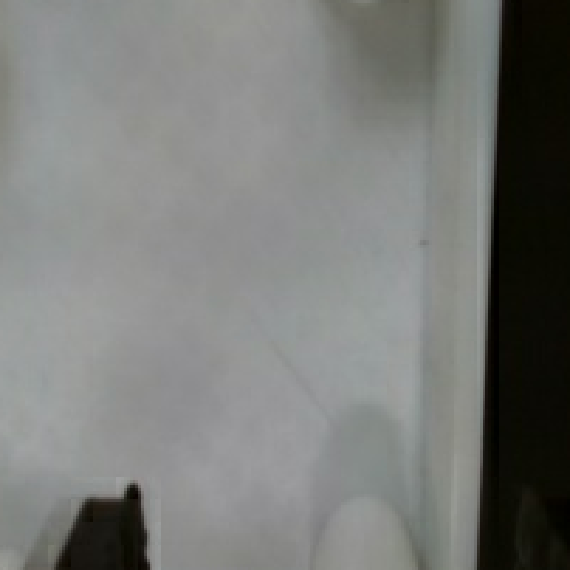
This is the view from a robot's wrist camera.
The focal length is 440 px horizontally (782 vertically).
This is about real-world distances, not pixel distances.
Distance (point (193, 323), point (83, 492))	4.7 cm
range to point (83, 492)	13.9 cm
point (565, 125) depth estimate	11.9 cm
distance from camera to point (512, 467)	13.9 cm
